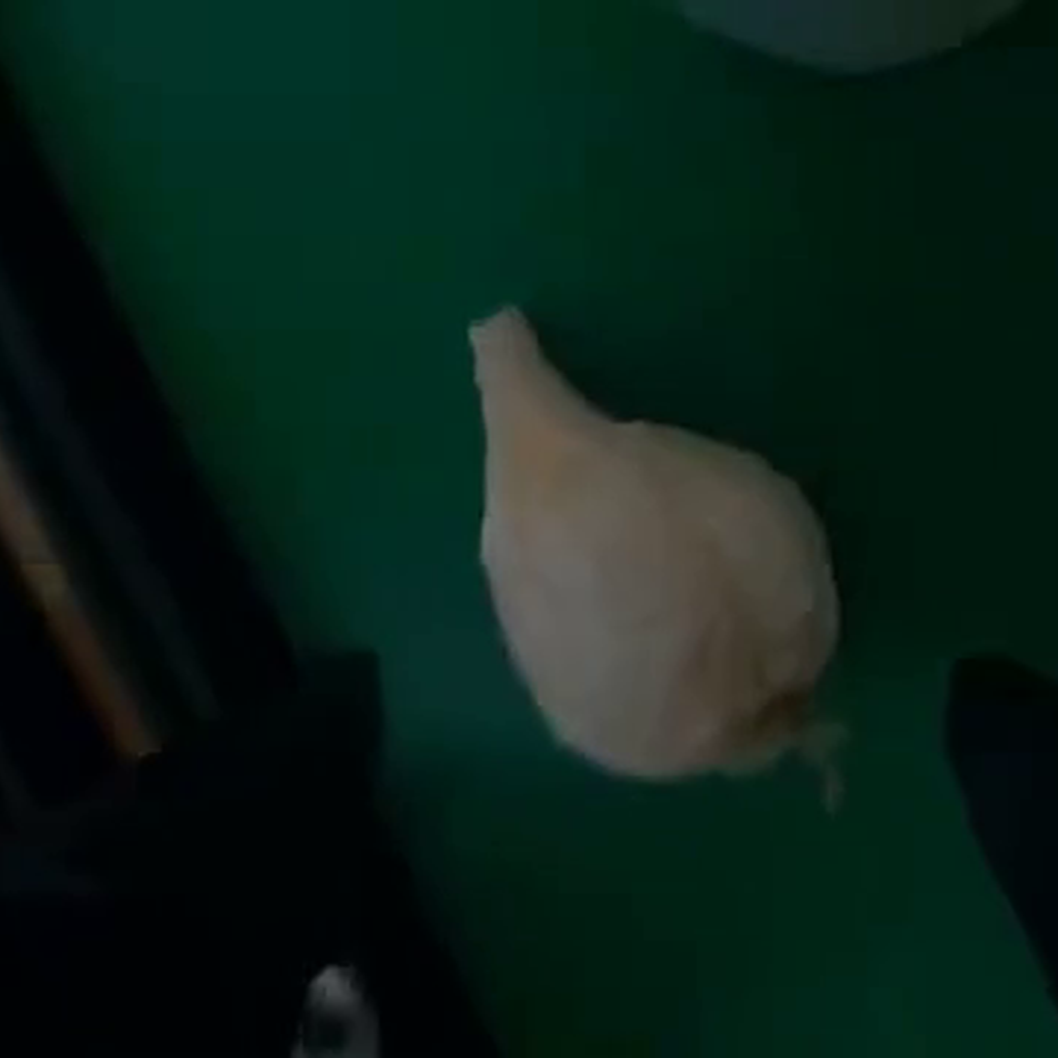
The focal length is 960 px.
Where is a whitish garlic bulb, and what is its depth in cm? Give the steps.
Position in the image: (659, 589)
Edges: (483, 567), (827, 548)
Apparent span = √((827 − 483)² + (567 − 548)²) = 345 px
Actual span ≈ 4.8 cm
Depth = focal length × actual span / apparent span = 960 × 4.8 / 345 = 13.4 cm
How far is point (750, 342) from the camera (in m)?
0.141
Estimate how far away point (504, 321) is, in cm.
15.0
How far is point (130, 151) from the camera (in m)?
0.171
